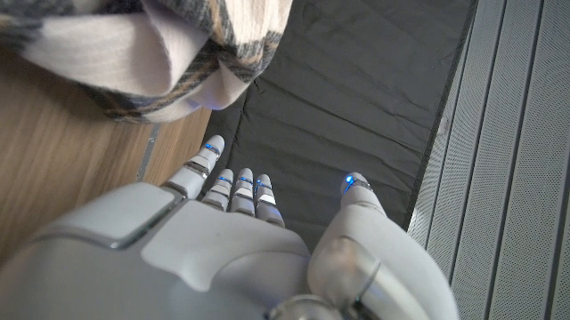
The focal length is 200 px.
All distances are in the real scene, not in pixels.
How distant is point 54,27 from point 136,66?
0.028m

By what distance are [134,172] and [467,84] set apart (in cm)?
200.8

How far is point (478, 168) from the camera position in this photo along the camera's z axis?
1.226 m

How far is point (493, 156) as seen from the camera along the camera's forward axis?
1172 millimetres

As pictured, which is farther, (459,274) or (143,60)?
(459,274)

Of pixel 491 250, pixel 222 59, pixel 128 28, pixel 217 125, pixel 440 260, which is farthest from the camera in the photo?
pixel 440 260

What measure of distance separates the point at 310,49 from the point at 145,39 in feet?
2.237

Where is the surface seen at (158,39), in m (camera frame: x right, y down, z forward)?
(-0.059, -0.056, 0.095)

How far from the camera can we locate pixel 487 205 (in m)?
1.138

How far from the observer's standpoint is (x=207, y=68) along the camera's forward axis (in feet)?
0.488

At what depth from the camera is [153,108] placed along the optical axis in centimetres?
13.8

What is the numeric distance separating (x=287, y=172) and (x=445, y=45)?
808 mm

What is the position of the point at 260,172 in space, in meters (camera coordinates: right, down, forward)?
(-0.067, 0.021, 0.639)

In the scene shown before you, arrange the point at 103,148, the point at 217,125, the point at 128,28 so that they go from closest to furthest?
the point at 128,28
the point at 103,148
the point at 217,125

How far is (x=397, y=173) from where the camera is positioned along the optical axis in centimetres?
79.8

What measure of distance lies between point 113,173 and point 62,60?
14.2 centimetres

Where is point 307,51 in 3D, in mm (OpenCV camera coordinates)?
(91, -360, 674)

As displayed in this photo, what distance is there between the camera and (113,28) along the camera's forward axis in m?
0.084

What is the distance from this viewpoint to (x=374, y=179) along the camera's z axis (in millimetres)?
772

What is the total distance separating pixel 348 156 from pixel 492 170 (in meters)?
1.083

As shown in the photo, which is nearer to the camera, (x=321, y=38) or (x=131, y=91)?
(x=131, y=91)

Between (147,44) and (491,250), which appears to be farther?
(491,250)

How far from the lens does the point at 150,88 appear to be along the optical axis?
104 millimetres
